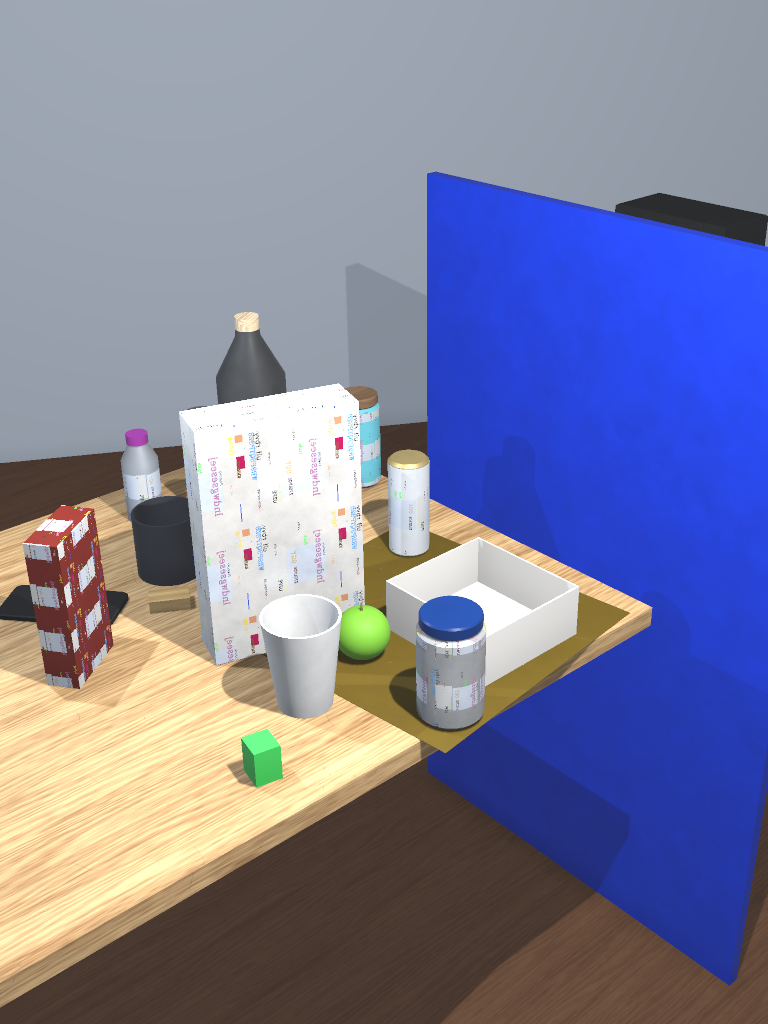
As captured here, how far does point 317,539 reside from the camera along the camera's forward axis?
1385 mm

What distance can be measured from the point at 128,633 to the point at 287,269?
255.6cm

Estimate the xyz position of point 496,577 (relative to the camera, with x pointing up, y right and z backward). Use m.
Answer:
(-0.081, 0.138, -1.520)

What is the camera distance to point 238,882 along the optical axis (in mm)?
2309

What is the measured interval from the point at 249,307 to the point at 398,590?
8.566 feet

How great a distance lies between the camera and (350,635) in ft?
4.51

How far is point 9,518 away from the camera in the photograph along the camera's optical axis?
3621 millimetres

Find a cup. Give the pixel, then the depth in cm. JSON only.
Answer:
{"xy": [302, 657], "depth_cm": 126.5}

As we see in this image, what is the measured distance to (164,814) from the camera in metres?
1.19

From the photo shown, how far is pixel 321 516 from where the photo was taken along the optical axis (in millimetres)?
1374

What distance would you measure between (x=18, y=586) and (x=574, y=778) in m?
1.11

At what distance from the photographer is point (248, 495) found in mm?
1325

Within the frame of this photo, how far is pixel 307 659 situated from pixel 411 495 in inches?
14.30

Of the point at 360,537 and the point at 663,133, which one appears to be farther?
the point at 663,133

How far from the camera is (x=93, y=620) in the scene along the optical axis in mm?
1384

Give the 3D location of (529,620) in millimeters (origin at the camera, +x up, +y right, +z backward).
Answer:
(-120, 162, -1373)

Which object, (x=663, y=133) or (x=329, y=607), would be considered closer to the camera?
(x=329, y=607)

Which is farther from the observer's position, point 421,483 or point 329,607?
point 421,483
